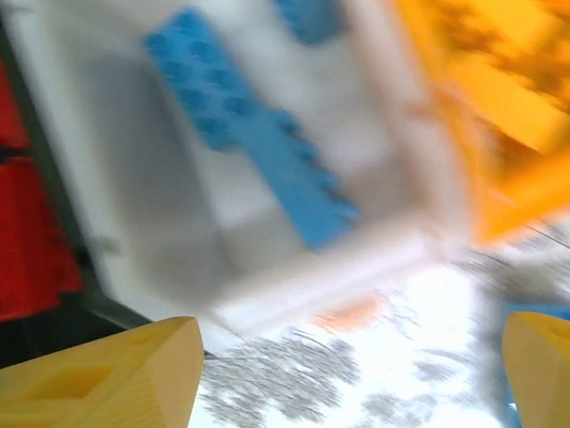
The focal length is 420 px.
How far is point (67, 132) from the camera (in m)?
0.138
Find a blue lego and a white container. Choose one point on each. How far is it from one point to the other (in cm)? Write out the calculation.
Blue lego: at (221, 105), depth ~ 18.4 cm
White container: at (188, 234), depth ~ 17.8 cm
Gap across the image ~ 5.8 cm
Depth gap = 18.4 - 17.8 = 0.6 cm
Distance = sqrt(gap across the image**2 + depth gap**2) = sqrt(5.8**2 + 0.6**2) = 5.8 cm
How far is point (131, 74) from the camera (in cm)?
18.9
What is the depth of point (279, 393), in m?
0.208
